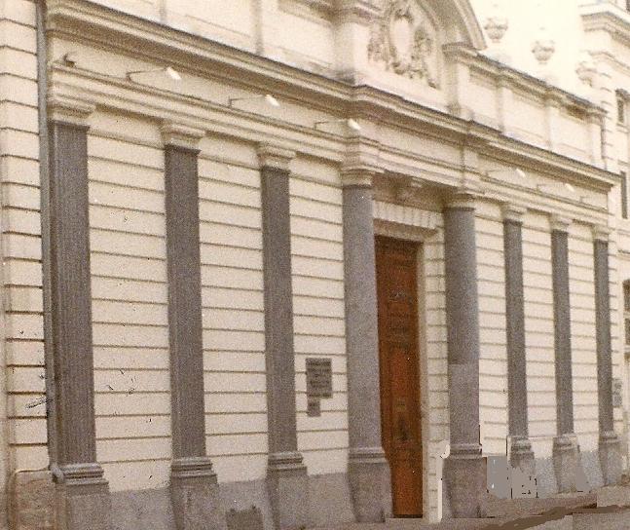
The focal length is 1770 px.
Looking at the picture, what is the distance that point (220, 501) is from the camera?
23.0 metres

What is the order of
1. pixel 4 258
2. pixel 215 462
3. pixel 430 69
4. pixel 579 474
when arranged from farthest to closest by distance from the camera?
pixel 579 474
pixel 430 69
pixel 215 462
pixel 4 258

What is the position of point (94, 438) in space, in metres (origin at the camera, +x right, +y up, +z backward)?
(-2.60, -2.06, -20.91)

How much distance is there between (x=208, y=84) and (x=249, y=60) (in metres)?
0.78

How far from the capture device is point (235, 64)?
23.5 meters

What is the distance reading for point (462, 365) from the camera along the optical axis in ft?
98.5

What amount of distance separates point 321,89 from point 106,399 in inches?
260

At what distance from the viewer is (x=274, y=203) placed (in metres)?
24.9

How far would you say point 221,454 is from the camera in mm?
23500

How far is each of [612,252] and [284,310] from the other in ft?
50.3

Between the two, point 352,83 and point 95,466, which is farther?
point 352,83

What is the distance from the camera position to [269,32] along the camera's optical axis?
2486 cm

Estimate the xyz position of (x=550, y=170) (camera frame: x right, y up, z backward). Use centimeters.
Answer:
(466, 188, -3491)

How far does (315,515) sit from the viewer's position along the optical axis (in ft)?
82.1

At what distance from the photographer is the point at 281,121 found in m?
25.0

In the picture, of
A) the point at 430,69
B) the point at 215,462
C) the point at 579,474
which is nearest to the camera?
the point at 215,462

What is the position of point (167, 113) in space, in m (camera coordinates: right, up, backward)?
(-1.88, 1.93, -22.56)

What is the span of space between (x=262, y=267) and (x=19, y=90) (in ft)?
18.7

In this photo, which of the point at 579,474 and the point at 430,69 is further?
the point at 579,474

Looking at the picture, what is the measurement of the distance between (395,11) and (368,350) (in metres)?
5.75

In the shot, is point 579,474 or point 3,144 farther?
point 579,474

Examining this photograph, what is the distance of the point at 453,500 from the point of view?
96.9 ft

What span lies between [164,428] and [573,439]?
15007 millimetres
